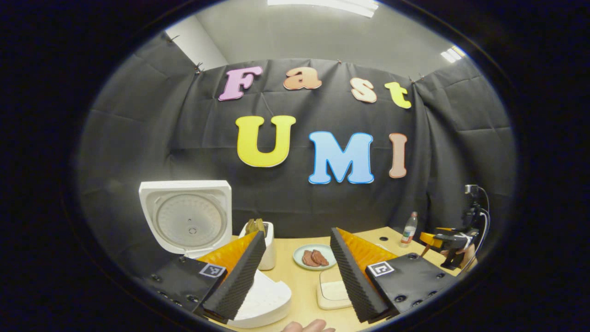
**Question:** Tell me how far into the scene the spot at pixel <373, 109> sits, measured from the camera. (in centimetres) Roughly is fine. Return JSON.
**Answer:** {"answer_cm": 80}

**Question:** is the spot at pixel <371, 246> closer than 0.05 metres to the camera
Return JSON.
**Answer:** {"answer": false}

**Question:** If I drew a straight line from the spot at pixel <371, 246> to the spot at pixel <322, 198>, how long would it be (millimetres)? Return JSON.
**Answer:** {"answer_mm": 720}

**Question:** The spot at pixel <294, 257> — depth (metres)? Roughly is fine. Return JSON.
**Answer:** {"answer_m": 0.56}

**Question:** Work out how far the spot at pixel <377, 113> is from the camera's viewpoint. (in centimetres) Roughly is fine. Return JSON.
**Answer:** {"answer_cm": 79}

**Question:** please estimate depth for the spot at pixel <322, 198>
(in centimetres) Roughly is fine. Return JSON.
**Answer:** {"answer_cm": 80}

